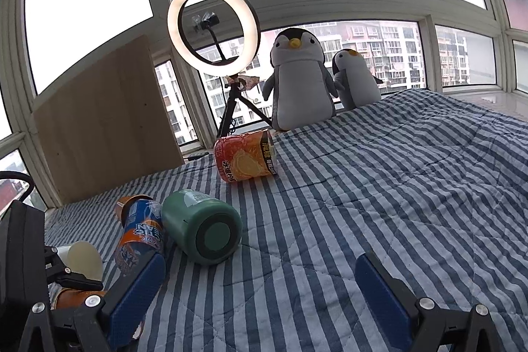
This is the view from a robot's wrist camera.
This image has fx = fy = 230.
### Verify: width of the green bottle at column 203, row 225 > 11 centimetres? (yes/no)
No

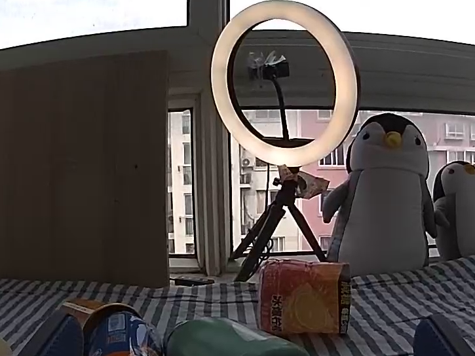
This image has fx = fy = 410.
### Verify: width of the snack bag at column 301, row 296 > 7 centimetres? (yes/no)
Yes

